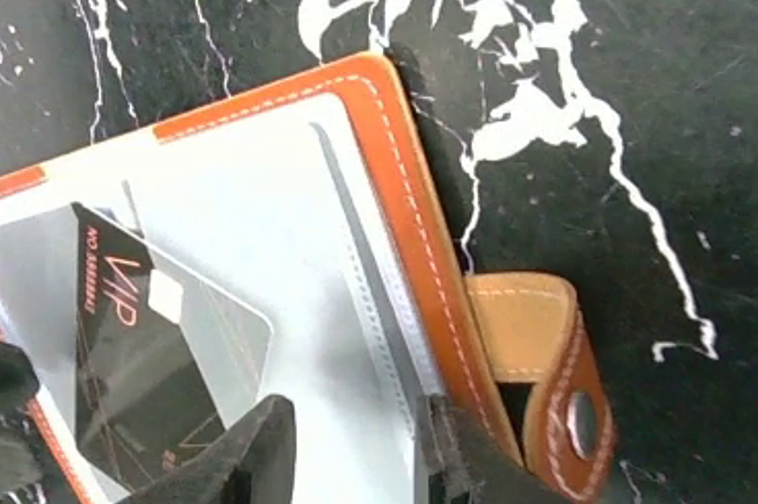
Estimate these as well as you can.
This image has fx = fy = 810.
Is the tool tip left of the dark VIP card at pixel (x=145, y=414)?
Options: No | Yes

No

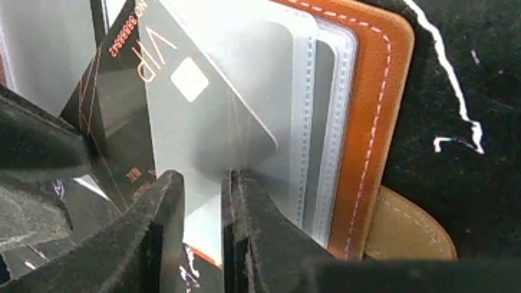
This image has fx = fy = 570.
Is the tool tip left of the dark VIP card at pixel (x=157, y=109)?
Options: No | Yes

No

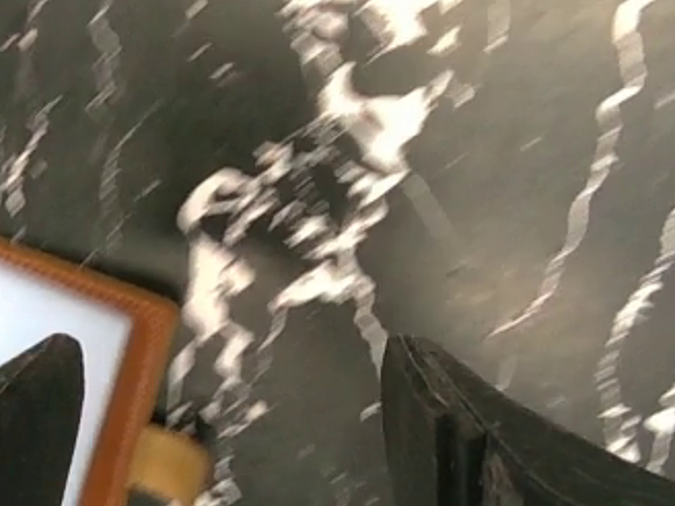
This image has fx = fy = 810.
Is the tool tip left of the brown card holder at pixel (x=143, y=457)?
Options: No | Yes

No

